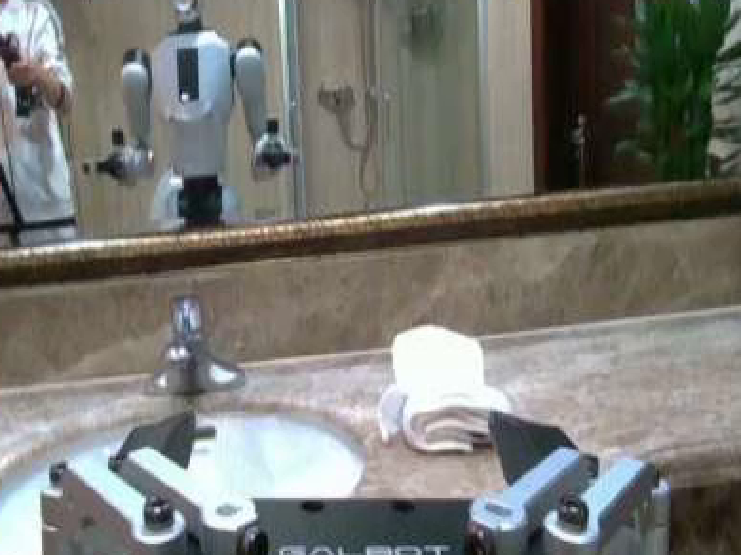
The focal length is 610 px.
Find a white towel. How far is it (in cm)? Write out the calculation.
Pixel: (439, 401)
Edges: (434, 452), (461, 335)
Span in the image = √((461 − 434)² + (452 − 335)²) = 120 px
Physical span ≈ 15.2 cm
Distance from the camera = focal length × physical span / span in the image = 610 × 15.2 / 120 = 77.3 cm
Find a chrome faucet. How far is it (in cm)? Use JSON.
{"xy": [194, 369], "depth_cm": 94.6}
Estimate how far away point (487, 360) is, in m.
0.975
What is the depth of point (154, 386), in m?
0.967
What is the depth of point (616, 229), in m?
1.071
